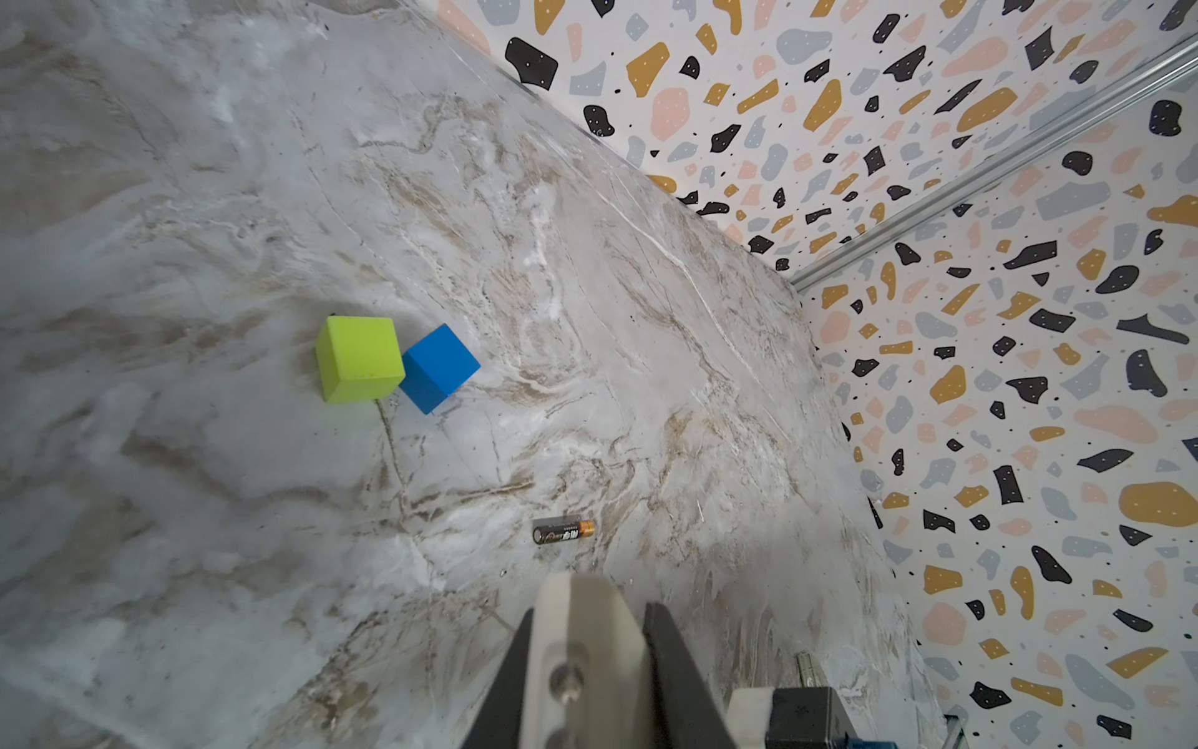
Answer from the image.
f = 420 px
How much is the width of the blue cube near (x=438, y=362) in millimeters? Approximately 40 millimetres.
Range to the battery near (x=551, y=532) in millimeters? Roughly 258 millimetres from the viewpoint.
